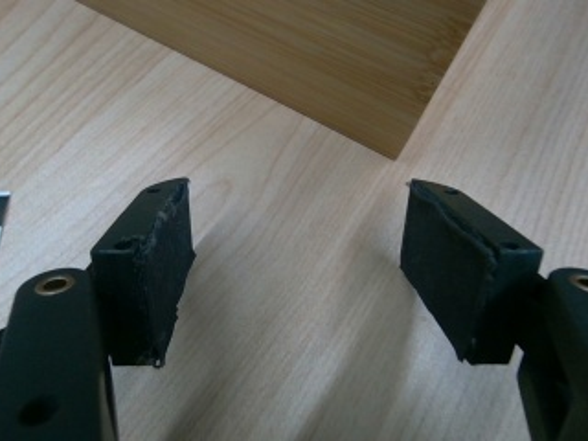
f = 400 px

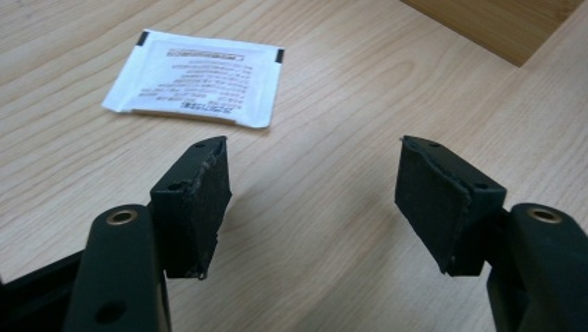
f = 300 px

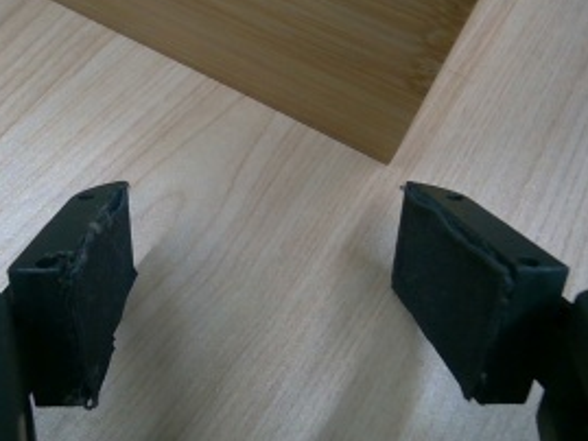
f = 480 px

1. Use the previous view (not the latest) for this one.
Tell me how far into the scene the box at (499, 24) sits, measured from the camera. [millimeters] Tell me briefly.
136 mm or so.
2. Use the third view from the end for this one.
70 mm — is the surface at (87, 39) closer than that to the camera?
no
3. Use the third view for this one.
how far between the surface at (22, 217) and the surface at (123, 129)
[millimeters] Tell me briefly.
Roughly 33 mm.
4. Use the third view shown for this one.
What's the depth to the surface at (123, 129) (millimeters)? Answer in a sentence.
I'd say 119 mm.
